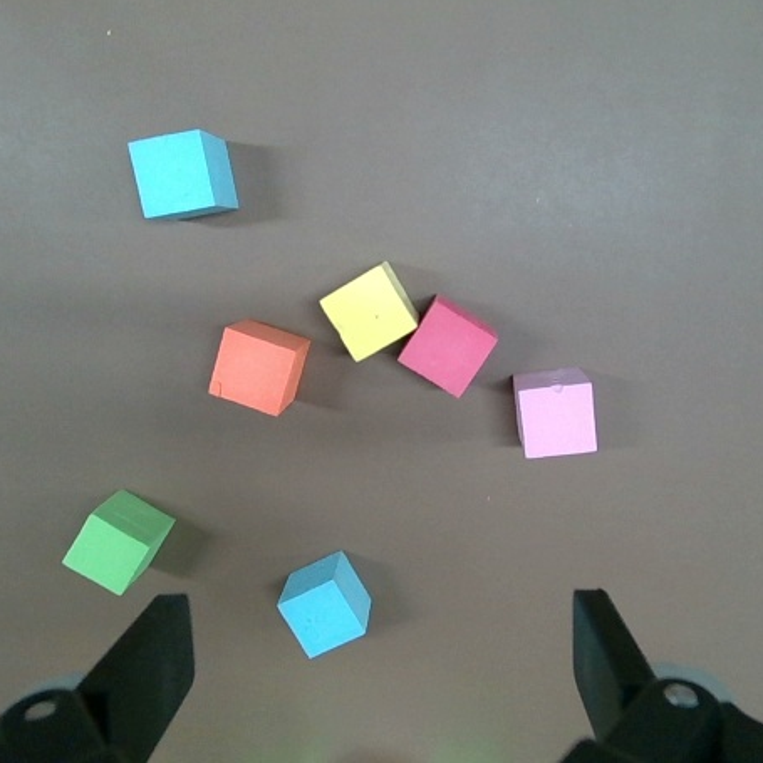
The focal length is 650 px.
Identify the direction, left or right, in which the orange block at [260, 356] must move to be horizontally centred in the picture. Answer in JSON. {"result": "right"}
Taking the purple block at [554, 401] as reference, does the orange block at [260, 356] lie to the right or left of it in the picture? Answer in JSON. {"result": "left"}
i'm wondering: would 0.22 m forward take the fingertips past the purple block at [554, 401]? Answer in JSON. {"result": false}
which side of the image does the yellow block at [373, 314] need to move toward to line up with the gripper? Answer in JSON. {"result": "right"}
